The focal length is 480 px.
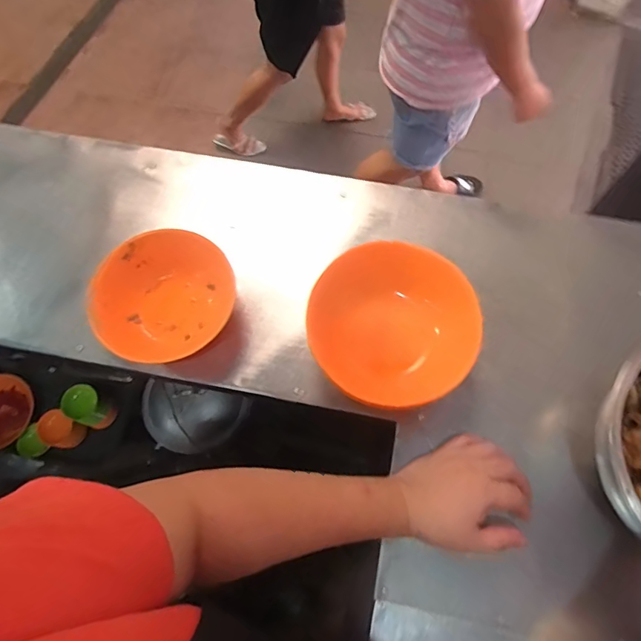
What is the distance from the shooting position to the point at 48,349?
0.552 metres

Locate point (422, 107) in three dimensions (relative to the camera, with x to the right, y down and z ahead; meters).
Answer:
(0.285, -0.597, 1.339)

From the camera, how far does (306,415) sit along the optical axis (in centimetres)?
121.0

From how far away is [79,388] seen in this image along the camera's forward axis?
3.175ft

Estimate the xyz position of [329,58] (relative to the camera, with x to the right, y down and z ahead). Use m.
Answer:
(0.034, -1.053, 1.927)

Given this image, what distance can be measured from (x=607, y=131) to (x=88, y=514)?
9.432 ft

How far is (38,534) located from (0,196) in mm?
550

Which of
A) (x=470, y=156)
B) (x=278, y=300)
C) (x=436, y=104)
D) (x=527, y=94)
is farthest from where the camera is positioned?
(x=470, y=156)

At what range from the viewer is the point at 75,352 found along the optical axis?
21.94 inches

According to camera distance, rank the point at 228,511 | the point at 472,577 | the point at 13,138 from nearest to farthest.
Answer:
the point at 228,511 < the point at 472,577 < the point at 13,138

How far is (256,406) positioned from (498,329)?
2.431ft

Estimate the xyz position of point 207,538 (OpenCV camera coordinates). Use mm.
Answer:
(-82, 159, 349)

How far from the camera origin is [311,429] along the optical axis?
121.7cm

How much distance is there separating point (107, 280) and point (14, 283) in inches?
5.89

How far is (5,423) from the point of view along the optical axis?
3.757 ft

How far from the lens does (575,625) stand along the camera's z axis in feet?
1.587

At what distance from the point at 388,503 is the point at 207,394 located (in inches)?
22.52

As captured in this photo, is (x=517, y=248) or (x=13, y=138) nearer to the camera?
(x=517, y=248)

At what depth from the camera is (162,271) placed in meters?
0.560

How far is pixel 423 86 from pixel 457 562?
1197 millimetres

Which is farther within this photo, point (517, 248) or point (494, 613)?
point (517, 248)

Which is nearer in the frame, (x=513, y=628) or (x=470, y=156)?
(x=513, y=628)

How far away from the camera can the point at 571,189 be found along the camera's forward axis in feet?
7.860
